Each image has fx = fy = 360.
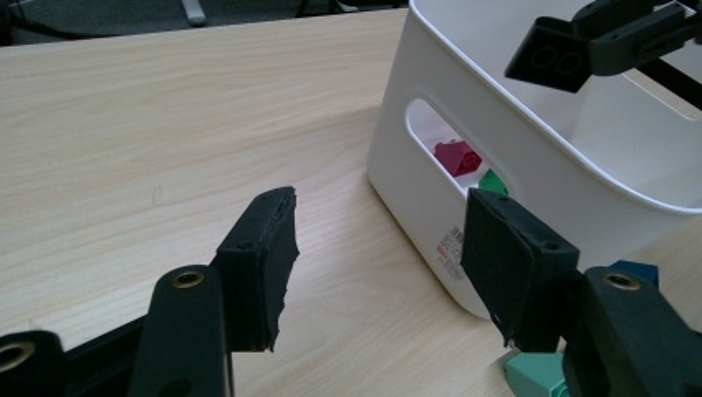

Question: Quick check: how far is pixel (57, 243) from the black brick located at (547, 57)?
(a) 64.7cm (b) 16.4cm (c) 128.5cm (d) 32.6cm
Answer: d

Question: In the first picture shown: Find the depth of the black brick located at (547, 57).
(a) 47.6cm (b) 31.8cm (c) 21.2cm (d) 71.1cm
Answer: c

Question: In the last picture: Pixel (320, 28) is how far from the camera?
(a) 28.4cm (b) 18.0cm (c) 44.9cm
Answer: c

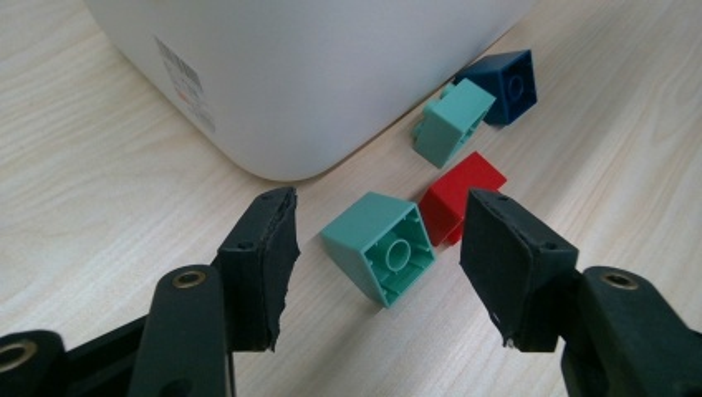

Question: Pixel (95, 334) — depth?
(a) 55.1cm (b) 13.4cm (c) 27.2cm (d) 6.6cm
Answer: b

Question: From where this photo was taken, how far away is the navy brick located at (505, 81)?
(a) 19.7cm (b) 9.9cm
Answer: a

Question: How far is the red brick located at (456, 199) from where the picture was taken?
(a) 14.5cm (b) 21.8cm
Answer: a

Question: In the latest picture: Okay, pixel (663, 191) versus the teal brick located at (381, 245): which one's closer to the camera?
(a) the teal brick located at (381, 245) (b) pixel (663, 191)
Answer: a

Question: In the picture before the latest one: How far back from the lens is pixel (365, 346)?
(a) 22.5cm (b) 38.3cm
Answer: a

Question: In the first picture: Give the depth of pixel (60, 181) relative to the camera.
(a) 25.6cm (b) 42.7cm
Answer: a

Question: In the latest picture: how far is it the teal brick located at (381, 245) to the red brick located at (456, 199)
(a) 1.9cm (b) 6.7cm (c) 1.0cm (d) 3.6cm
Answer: d

